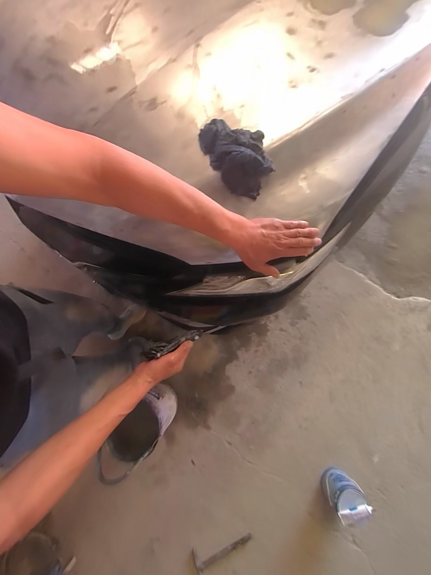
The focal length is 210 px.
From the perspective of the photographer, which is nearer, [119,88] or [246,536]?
[119,88]

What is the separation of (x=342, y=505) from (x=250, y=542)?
51.3cm

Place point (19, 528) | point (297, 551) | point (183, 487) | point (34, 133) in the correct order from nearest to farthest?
1. point (34, 133)
2. point (19, 528)
3. point (297, 551)
4. point (183, 487)

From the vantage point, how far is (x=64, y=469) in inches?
12.90

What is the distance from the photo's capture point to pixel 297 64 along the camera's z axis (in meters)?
0.485

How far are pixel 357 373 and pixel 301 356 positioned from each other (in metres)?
0.339

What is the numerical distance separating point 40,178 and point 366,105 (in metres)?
0.647

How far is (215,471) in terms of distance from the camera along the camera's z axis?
3.773 ft

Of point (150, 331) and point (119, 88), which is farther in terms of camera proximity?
point (150, 331)

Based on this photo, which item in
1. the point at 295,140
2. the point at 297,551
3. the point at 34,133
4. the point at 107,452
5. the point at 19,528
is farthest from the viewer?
the point at 297,551

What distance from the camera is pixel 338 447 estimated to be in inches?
44.86

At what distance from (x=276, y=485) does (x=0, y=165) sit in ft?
5.356

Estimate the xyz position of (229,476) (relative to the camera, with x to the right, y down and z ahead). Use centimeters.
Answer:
(7.9, 105.0, 114.5)

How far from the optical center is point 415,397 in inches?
48.33

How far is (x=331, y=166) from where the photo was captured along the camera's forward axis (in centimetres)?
45.8

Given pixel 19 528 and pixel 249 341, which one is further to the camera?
pixel 249 341

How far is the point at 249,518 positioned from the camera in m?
1.075

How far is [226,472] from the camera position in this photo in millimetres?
1149

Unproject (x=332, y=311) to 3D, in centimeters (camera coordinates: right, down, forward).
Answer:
(76.3, 16.0, 134.9)

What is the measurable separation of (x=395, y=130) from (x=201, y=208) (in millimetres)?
521

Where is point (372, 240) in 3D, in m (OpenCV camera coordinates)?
(1.143, -0.339, 1.500)

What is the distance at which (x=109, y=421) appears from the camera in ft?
1.279

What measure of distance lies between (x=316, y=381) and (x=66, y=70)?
164.2cm
